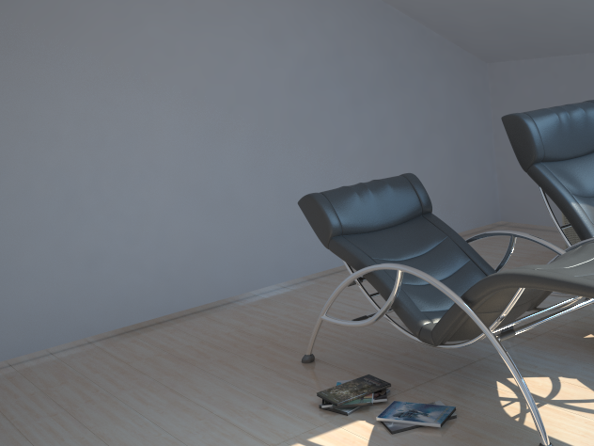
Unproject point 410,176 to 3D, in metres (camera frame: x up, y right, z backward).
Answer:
(0.27, 0.65, -4.73)

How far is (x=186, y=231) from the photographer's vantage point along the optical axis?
5.94 metres

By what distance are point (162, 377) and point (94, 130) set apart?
5.70ft

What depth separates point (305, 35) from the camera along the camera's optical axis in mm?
6327

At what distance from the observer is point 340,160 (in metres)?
6.60

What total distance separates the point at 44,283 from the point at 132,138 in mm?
1087

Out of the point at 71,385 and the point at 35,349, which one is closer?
the point at 71,385

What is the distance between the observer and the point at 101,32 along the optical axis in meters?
5.49

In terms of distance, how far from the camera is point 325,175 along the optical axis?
6532 millimetres

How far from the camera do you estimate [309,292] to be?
6.18m

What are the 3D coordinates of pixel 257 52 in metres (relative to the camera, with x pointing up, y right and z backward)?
(1.26, -0.29, -6.12)

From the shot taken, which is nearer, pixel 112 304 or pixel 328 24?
pixel 112 304

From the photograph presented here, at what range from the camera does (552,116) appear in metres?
4.43

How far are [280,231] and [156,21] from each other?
179 centimetres

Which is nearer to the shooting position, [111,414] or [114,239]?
[111,414]

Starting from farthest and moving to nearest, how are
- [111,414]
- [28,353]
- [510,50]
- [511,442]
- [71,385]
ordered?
[510,50]
[28,353]
[71,385]
[111,414]
[511,442]

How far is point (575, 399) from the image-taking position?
3725 millimetres

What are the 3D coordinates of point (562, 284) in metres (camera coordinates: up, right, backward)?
(-0.23, 1.00, -3.09)

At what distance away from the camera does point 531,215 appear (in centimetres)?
730

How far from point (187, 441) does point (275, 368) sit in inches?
35.2

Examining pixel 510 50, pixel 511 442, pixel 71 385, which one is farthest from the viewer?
pixel 510 50

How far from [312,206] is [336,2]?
8.66 ft

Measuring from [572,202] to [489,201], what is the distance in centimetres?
333
